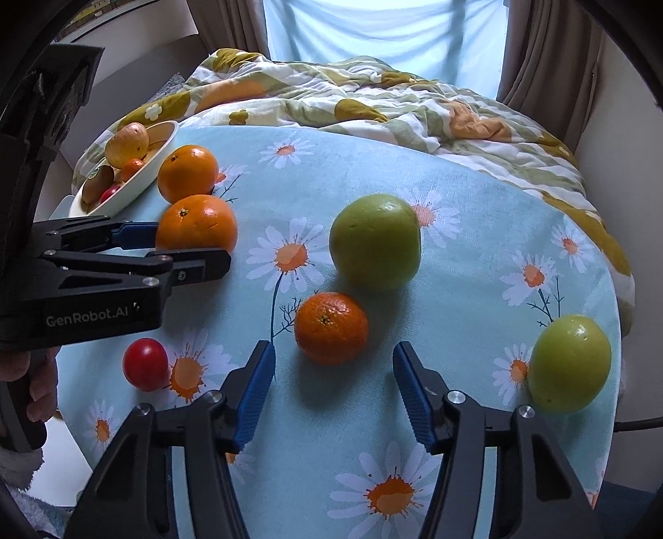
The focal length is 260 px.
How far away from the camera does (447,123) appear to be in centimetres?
51.9

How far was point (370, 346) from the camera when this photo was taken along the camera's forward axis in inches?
5.26

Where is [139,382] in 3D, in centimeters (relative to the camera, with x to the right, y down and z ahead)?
(-11.1, 5.8, 10.8)

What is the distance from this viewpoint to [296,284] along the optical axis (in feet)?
0.508

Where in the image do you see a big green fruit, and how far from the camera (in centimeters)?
[375,243], 11.1 centimeters

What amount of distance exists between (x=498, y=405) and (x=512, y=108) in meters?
1.319

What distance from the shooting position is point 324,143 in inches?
9.06

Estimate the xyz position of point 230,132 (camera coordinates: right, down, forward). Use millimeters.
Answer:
(-131, -195, 268)

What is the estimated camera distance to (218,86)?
0.635 metres

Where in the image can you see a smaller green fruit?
[571,364]

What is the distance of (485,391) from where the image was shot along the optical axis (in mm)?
114

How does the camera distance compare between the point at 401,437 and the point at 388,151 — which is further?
the point at 388,151

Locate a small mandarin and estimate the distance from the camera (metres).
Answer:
[331,327], 0.110 metres

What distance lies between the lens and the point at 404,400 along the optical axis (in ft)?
0.324

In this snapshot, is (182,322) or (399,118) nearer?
(182,322)

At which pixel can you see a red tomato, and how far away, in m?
[145, 364], 0.111 m

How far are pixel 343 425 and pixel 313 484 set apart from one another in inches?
1.44

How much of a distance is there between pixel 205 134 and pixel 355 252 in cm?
31.2

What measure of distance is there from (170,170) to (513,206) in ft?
0.973

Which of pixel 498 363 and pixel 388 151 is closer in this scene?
pixel 498 363

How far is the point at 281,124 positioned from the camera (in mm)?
598
